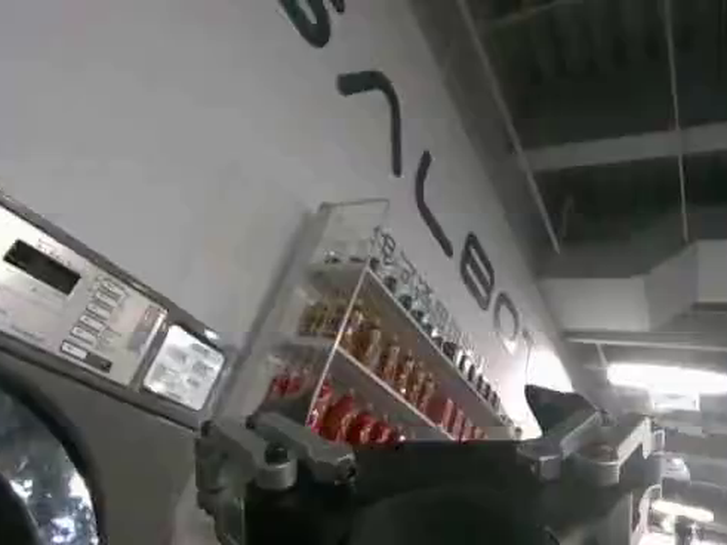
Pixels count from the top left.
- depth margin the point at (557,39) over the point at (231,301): 1.87 metres
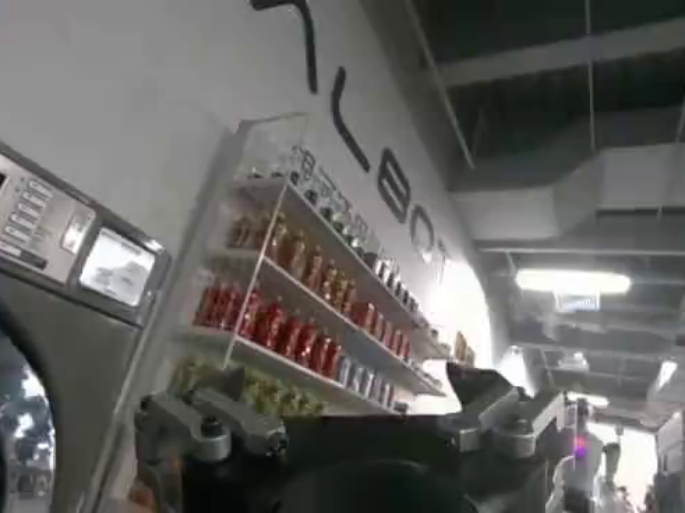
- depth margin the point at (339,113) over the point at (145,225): 1.21 metres
